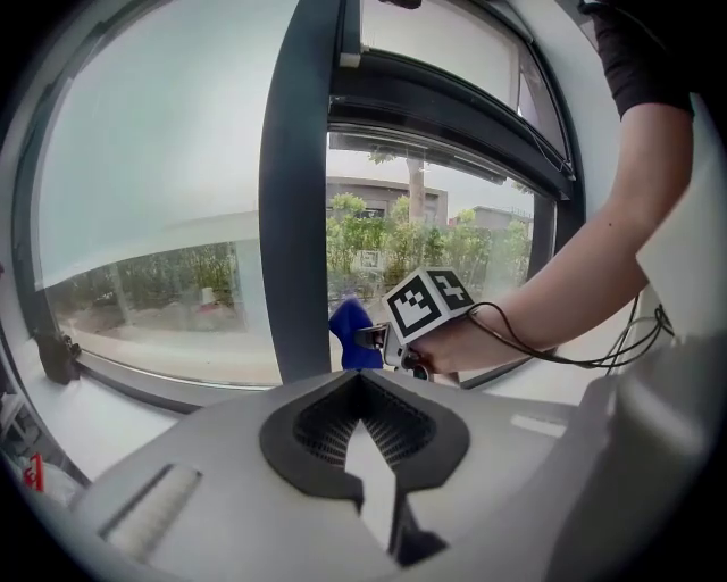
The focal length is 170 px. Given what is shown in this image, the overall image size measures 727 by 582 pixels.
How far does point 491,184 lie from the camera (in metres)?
0.408

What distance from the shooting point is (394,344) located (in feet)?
0.627

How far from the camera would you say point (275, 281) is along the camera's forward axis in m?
0.206

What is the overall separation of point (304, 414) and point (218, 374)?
1.571 ft

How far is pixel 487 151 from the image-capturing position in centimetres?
28.3

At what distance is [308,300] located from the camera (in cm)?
22.6

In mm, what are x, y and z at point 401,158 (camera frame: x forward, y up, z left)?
(337, 302, -93)

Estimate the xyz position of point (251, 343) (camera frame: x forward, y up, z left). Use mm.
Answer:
(356, -131, 260)

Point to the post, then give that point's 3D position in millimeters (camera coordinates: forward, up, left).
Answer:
(293, 205), at (185, 100, 81)

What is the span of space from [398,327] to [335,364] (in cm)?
27.8

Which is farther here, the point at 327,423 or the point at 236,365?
the point at 236,365

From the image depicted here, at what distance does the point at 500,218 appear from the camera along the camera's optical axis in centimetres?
46.5

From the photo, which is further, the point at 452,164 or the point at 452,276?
the point at 452,164

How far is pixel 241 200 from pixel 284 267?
16.8 centimetres

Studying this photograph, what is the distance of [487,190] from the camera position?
16.35 inches

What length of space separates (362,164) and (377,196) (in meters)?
0.079

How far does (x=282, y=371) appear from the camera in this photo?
9.59 inches

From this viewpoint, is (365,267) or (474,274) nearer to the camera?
(365,267)

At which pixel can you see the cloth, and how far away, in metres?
(350, 330), 0.299 metres
